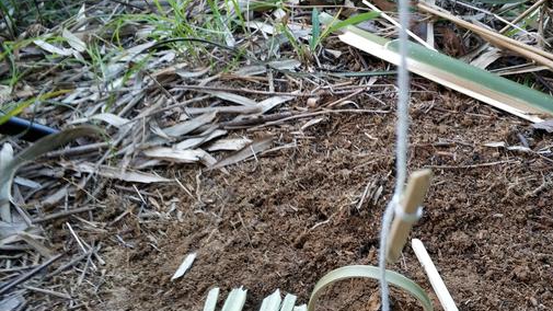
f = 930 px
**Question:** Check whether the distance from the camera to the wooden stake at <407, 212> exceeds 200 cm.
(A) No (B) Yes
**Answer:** A

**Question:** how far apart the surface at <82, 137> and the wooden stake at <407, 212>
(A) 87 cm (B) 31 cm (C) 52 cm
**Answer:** C

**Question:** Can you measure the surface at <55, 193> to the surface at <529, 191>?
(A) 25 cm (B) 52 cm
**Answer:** B

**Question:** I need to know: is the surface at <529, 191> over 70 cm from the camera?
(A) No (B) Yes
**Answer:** B

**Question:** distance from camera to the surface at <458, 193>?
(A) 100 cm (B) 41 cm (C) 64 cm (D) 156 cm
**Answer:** A

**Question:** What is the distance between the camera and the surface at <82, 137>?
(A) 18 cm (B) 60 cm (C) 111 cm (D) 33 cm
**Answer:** C

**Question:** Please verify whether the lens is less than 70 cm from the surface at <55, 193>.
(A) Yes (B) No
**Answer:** B

